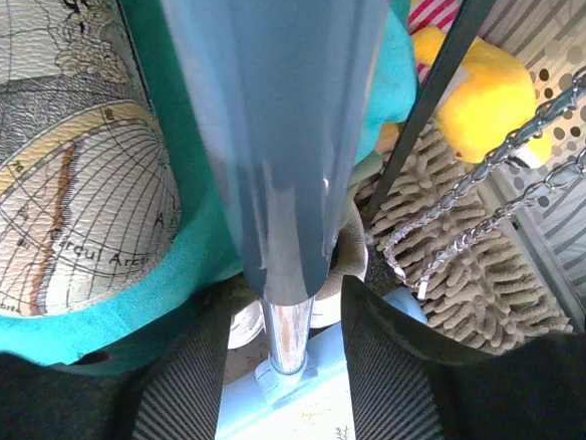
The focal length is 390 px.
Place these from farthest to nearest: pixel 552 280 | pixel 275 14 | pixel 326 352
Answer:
pixel 552 280 → pixel 326 352 → pixel 275 14

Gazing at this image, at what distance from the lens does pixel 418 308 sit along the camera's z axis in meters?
0.30

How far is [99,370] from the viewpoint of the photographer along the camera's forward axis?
60 mm

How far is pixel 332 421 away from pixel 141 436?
0.32 metres

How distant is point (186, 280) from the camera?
115mm

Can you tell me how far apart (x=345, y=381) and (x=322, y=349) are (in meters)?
0.08

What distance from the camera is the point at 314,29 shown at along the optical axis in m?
0.05

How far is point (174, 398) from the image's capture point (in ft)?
0.24

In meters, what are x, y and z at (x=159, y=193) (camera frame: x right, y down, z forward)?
(-0.034, -0.007, 0.097)

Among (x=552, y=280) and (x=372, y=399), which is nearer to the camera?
(x=372, y=399)

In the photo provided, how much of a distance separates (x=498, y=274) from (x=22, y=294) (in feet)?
1.03

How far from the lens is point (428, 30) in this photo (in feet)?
1.13

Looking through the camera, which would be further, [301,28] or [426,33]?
[426,33]

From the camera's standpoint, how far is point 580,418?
32 millimetres

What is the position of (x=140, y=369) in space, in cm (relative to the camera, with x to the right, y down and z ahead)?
(-2.5, 2.5, 6.2)

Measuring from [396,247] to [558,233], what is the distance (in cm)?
20.9

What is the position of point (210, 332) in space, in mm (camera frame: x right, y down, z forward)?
(-23, 31, 107)

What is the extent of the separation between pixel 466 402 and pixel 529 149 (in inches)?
13.28

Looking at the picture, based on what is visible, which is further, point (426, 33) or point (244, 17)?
point (426, 33)

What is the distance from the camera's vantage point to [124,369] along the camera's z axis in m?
0.06

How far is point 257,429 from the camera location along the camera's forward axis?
1.049 ft

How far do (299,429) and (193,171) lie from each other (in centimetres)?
29.9

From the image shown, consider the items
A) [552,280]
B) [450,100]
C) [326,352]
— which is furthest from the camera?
[552,280]
